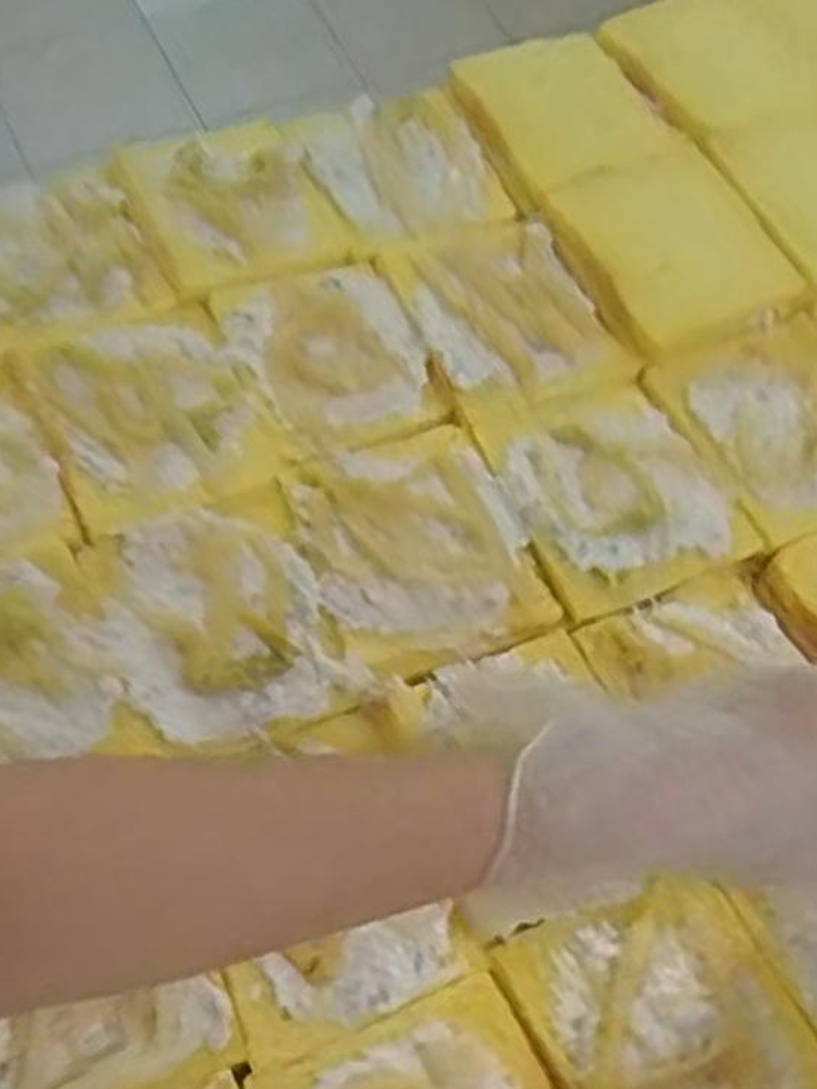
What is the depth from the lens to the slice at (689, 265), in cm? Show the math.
Edges: (605, 170), (725, 335)
Real size parallel to the image plane ≈ 9.3 cm
Size in the image = √((725 - 605)² + (335 - 170)²) = 204 px
Focal length ≈ 1070 px
Distance from the camera = focal length × real size / size in the image = 1070 × 9.3 / 204 = 48.8 cm
